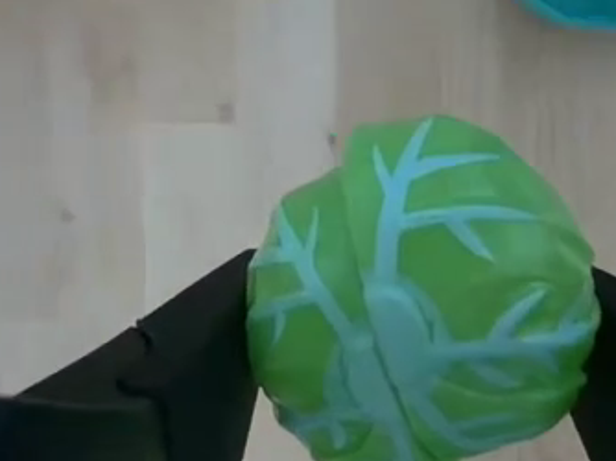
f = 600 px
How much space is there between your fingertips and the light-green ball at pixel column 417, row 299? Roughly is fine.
~4 centimeters.
